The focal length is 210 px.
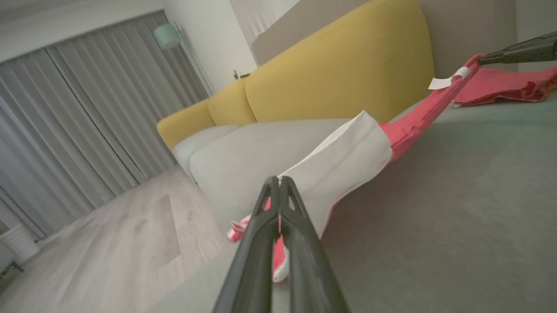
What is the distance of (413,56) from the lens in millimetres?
688

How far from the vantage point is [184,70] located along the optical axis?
126.30 inches

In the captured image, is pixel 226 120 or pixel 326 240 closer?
pixel 326 240

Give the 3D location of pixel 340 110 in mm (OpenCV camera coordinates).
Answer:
(253, -228, 870)

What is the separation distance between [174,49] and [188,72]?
36.6 centimetres

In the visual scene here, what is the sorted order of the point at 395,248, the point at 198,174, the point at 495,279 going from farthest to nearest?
the point at 198,174 → the point at 395,248 → the point at 495,279

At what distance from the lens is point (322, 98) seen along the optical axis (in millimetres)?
920

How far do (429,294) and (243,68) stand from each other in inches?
84.23

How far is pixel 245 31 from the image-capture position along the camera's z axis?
1.68m

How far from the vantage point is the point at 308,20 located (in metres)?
1.15

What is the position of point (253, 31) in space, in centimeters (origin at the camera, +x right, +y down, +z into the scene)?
(-20.6, -109.4, 170.8)

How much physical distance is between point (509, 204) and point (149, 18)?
400.3 centimetres

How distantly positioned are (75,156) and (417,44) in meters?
3.72

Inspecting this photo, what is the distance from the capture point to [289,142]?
2.361 ft

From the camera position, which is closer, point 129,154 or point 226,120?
point 226,120

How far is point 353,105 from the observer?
80.4cm

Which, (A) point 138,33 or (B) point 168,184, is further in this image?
(A) point 138,33

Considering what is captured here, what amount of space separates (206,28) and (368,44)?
6.991 ft

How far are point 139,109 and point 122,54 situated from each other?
0.75m

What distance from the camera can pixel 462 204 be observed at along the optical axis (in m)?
0.22

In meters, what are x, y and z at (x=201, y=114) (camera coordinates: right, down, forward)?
(-0.924, -0.608, 2.538)

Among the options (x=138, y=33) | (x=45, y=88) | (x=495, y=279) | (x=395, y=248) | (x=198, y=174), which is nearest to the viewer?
(x=495, y=279)

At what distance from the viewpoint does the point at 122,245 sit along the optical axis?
142.3cm
